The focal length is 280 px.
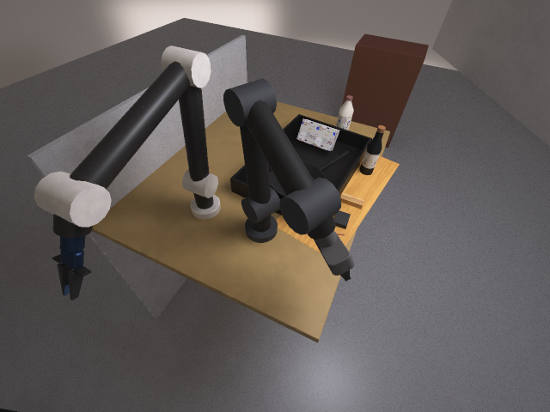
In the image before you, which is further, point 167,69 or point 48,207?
point 167,69

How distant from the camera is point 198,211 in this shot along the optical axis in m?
1.042

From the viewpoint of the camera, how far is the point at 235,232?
3.368ft

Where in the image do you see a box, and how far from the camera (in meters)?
(341, 219), 1.056 meters

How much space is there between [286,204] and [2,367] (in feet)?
6.420

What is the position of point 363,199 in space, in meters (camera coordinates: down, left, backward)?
(-0.027, -0.374, -1.161)

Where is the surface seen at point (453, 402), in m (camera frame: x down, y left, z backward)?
(1.037, -0.938, -1.454)

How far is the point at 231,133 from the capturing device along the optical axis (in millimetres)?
1454

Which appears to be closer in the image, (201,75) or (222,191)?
(201,75)

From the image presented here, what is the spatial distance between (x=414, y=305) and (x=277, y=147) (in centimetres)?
168.5

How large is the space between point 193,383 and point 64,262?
1.208 metres

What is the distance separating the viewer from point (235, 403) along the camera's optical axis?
1420mm

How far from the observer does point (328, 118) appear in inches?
62.40

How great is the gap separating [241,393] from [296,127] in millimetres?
1438

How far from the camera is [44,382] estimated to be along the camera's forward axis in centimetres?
145.4

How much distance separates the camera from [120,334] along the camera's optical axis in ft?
5.330

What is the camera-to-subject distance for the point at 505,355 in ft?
5.306

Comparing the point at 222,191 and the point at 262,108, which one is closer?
the point at 262,108

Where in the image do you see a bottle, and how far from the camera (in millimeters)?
(372, 152), 1174 millimeters
